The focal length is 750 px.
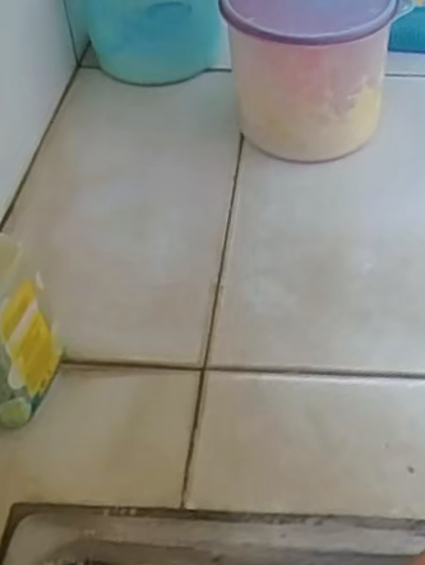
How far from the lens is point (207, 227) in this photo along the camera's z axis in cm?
70.0

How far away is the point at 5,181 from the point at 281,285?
801 mm

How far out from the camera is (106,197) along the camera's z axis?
727 millimetres

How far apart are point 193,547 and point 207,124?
0.427m

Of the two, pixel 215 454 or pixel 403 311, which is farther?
pixel 403 311

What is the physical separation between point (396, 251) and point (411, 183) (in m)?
0.091

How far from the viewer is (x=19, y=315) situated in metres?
0.527

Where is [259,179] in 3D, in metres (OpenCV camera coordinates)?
(0.045, -0.100, 0.720)

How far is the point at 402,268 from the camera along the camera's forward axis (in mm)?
648

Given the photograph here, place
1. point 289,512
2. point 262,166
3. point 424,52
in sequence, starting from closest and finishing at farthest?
point 289,512 → point 262,166 → point 424,52

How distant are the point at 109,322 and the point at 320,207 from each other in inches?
8.61

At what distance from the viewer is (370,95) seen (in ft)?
2.252

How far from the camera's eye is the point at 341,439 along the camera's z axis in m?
0.553

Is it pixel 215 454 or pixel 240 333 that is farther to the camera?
pixel 240 333

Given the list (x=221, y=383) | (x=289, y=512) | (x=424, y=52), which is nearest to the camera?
(x=289, y=512)

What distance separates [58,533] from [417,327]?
300mm

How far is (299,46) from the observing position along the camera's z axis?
2.015 ft

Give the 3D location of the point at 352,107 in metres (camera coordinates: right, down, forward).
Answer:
(0.132, -0.164, 0.687)

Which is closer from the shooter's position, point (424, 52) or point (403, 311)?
point (403, 311)

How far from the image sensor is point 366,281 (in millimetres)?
646

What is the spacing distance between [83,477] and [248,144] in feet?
1.202

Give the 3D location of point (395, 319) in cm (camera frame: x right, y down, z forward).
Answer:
(15.0, 3.0, 61.9)

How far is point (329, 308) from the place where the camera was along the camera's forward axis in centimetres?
63.2
